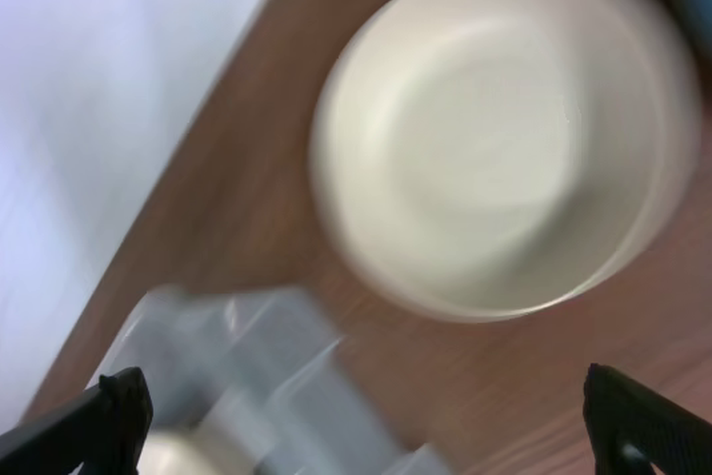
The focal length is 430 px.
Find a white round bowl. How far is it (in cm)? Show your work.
Position in the image: (507, 127)
Endpoints: (312, 158), (694, 158)
Span in pixels = 694 - 312 = 382 px
Actual span ~ 25.4 cm
Distance = focal length * actual span / span in pixels = 430 * 25.4 / 382 = 28.6 cm
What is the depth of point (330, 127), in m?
0.300
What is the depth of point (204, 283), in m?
0.428
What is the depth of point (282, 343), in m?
0.386
